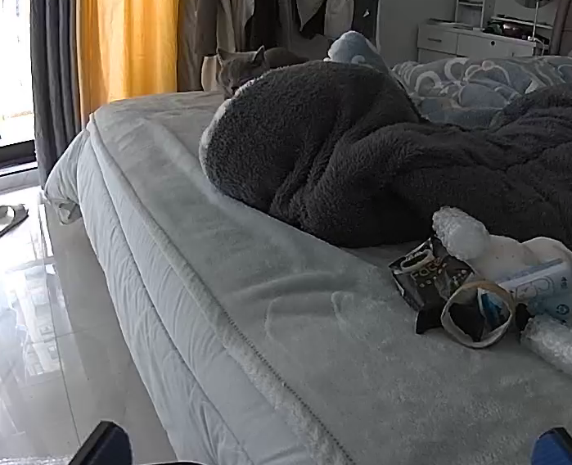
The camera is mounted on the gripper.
Query: Which has the larger depth value, the spot at pixel 506,446 or the spot at pixel 152,379? Tell me briefly.
Result: The spot at pixel 152,379 is the more distant one.
Query: Which is nearer in depth, the spot at pixel 160,106 or the spot at pixel 394,205? Tell me briefly.
Result: I'd say the spot at pixel 394,205.
Query: farther from camera: the spot at pixel 260,41 or the spot at pixel 288,200? Tell me briefly.
Result: the spot at pixel 260,41
Query: I want to know how far the spot at pixel 394,205 is from the spot at pixel 506,446. Tell me briefly.
Result: Just about 29.2 cm.
Query: I want to know how far the spot at pixel 332,270 is from the camera. Tell me briefly.
Result: About 44.9 cm.
